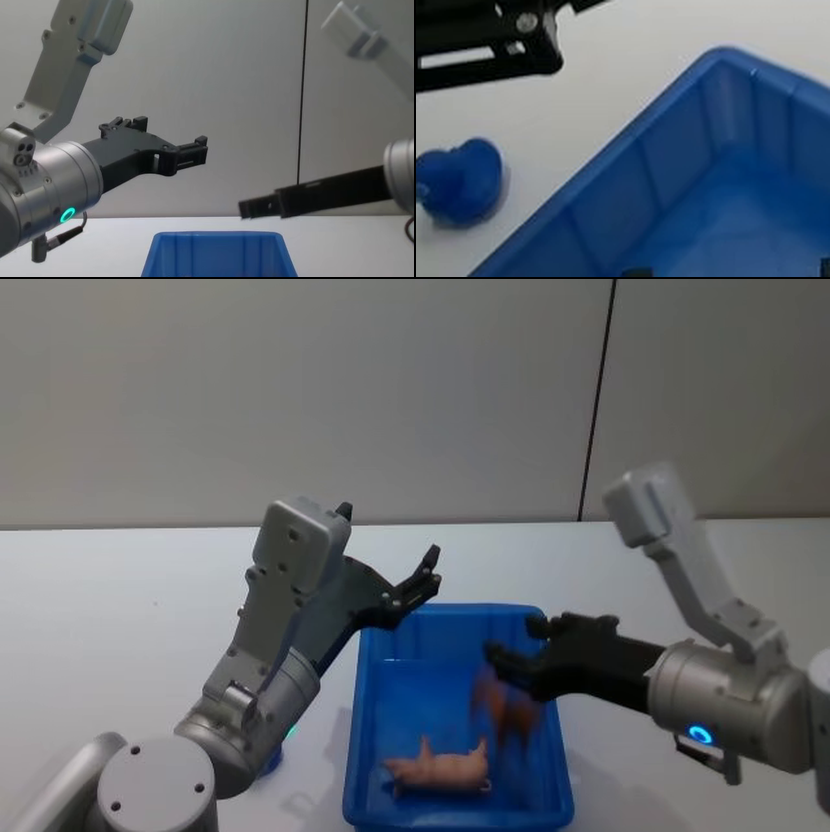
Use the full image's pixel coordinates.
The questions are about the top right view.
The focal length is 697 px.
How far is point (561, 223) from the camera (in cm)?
31.3
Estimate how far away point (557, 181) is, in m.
0.414
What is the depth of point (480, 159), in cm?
39.3
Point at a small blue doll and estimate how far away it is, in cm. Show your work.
Location: (459, 184)
Endpoints: (447, 148), (470, 226)
Size in the image = sqrt((470 - 447)**2 + (226 - 148)**2) = 81 px
Physical size ~ 4.7 cm
Depth = focal length * physical size / size in the image = 697 * 4.7 / 81 = 40.4 cm
